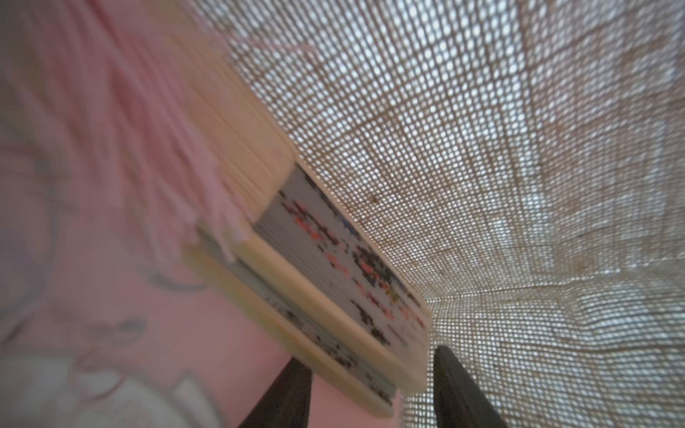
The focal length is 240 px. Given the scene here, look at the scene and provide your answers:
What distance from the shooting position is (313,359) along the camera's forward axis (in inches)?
3.74

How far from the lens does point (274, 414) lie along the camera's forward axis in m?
0.061

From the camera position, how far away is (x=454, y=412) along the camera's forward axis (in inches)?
2.66

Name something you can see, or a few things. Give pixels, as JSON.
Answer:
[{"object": "pink tassel", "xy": [159, 148]}]
